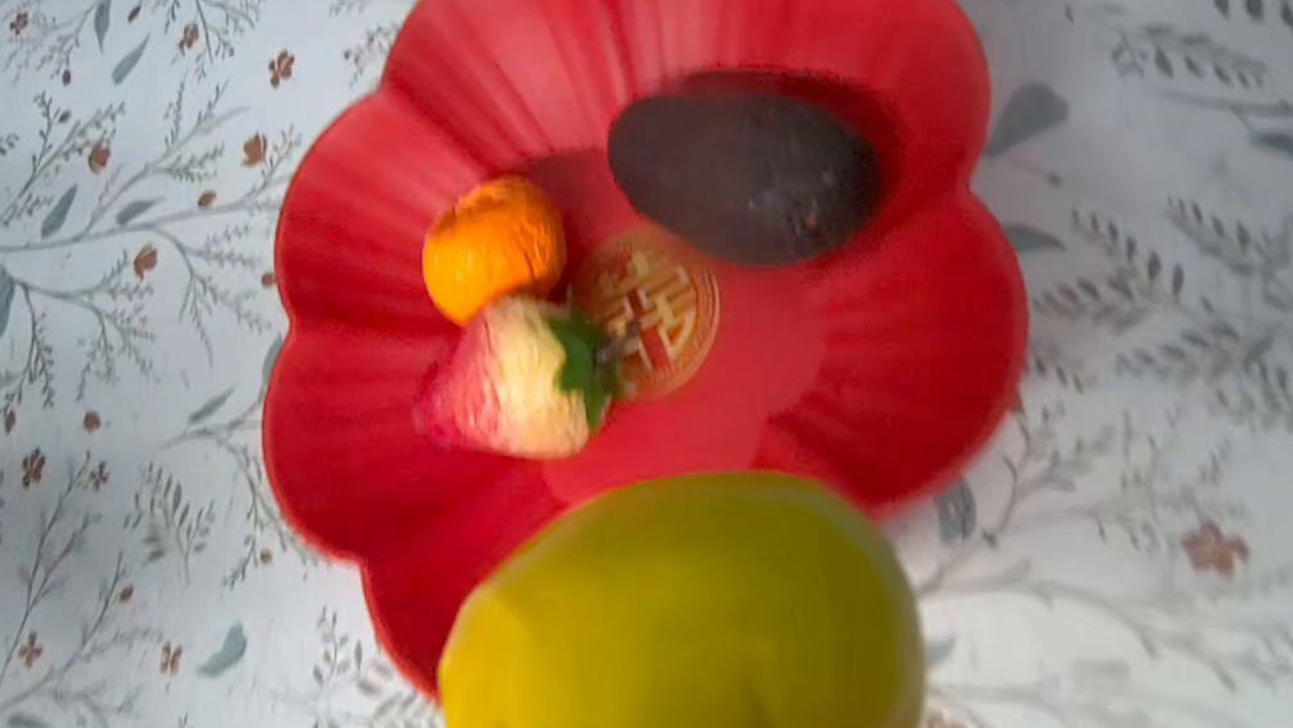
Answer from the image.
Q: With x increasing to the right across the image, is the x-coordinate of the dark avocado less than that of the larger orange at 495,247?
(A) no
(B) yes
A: (A) no
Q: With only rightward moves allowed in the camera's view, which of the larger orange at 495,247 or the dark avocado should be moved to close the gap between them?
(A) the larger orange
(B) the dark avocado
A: (A) the larger orange
